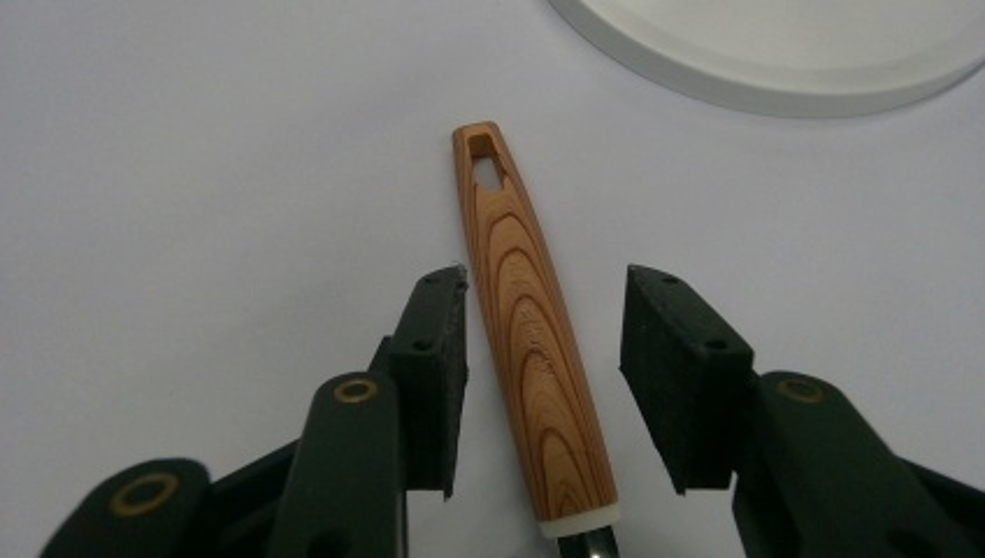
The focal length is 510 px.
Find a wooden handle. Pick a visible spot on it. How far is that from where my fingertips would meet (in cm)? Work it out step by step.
Where the fingertips would meet: at (535, 312), depth ≈ 11.4 cm
Wooden handle: at (528, 324), depth ≈ 13.2 cm
Forward = object depth − fingertip depth = 13.2 − 11.4 = 1.8 cm
Right of the fingertips ≈ 0.0 cm
Down from the fingertips ≈ 0.4 cm
Distance = √(forward² + right² + down²) = √(1.8² + 0.0² + 0.4²) = 1.8 cm
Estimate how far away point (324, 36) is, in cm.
18.5
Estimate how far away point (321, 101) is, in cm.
17.6
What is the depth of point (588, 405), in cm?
12.7
